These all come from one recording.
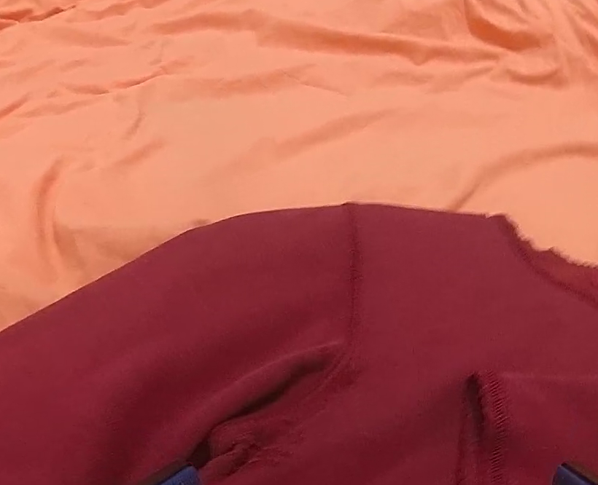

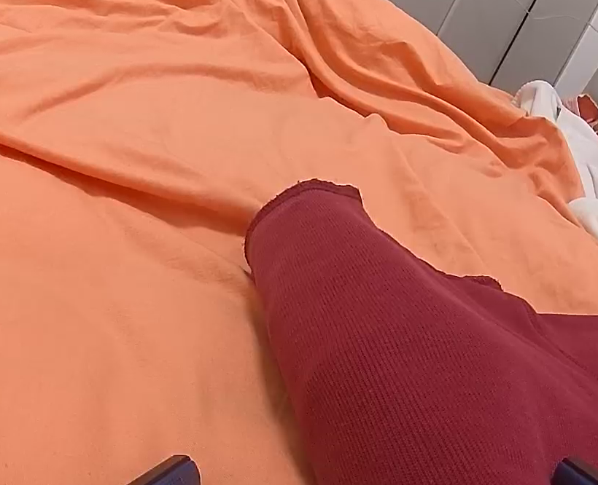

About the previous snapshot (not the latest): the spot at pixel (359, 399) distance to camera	20.9 cm.
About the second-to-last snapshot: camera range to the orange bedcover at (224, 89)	52.7 cm.
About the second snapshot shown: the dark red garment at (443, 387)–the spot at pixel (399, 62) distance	69.8 cm.
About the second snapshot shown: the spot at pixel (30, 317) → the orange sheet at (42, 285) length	2.3 cm.
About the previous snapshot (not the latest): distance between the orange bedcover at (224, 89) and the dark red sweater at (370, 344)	36.6 cm.
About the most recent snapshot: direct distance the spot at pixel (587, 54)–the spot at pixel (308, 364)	204.4 cm.
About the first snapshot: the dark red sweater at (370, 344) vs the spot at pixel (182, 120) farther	The spot at pixel (182, 120).
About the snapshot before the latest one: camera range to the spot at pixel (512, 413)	19.8 cm.
